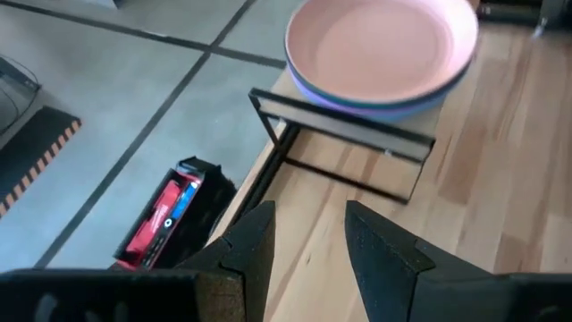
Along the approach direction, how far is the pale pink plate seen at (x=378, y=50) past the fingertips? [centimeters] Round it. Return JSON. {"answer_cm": 25}
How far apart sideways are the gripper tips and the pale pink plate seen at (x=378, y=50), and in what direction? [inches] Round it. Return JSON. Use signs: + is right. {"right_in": 4}
